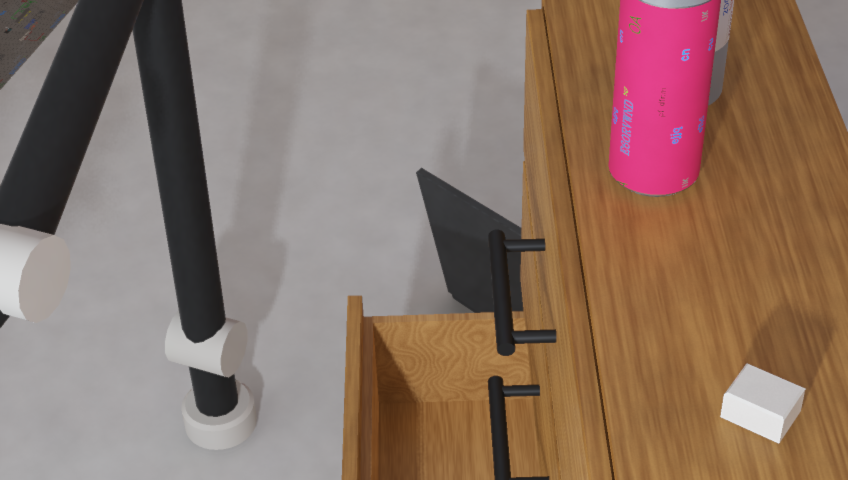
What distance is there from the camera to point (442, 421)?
123.8cm

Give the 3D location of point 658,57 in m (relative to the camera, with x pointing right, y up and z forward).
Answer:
(0.125, 0.097, 0.767)

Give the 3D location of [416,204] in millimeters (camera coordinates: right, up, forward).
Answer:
(-9, 41, 1687)

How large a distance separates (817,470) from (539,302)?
12.80 inches

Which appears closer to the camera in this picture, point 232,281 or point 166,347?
point 166,347

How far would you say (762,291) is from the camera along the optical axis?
0.771 m

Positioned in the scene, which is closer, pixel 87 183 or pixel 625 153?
pixel 625 153

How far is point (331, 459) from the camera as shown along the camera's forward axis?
4.587 feet

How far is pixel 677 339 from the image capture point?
29.37 inches

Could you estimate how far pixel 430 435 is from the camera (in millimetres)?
1227

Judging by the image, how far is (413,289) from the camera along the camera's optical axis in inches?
62.09

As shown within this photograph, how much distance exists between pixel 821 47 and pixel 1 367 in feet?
3.665

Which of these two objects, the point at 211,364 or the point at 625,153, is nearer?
the point at 625,153

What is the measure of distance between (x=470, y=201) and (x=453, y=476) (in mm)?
297

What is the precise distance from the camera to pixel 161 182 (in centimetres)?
122.1

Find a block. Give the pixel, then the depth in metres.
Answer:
(762,403), 0.686 metres

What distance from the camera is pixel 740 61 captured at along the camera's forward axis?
93.5cm

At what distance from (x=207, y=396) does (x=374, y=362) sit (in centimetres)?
25.4
